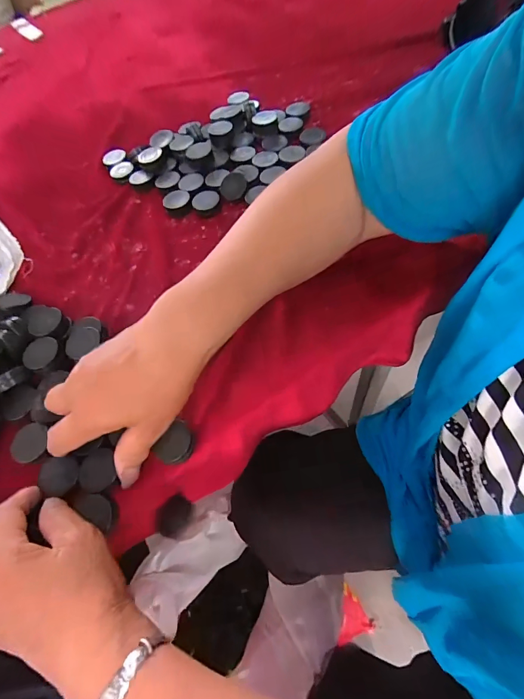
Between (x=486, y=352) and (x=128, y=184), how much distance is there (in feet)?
1.464

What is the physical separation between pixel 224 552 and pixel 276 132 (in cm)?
65.7

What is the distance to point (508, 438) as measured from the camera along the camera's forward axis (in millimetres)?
204

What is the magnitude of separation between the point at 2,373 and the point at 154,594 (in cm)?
40.8

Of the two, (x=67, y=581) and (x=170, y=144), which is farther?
(x=170, y=144)

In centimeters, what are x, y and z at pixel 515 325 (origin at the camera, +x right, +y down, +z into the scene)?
(14.9, -1.4, 20.4)

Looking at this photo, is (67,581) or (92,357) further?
(92,357)

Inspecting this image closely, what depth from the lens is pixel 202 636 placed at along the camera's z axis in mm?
651

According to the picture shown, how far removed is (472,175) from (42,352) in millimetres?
365

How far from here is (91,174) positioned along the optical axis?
1.528 feet

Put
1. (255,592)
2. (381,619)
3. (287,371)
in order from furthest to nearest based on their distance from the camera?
(381,619) → (255,592) → (287,371)

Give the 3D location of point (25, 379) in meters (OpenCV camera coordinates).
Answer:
(-0.212, 0.027, 0.312)

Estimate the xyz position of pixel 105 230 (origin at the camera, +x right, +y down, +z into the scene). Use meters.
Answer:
(-0.191, -0.145, 0.424)

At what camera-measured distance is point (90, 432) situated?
23.6 centimetres

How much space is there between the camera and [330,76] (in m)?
0.488

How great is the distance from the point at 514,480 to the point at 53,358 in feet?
1.166

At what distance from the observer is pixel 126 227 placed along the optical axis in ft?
1.385

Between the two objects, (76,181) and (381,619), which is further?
(381,619)

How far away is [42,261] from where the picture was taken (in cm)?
40.8

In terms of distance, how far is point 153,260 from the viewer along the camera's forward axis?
0.390 m

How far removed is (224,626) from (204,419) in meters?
0.611

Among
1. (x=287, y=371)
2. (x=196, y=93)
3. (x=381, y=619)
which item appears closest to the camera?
(x=287, y=371)

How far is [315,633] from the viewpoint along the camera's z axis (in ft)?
1.663
